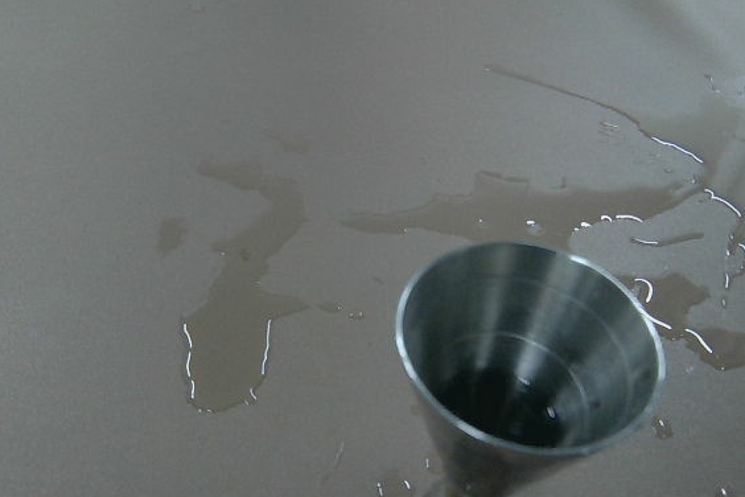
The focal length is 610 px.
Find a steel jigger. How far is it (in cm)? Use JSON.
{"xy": [530, 362], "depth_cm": 13.7}
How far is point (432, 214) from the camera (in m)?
0.307
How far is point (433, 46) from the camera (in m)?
0.431
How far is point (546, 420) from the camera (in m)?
0.135
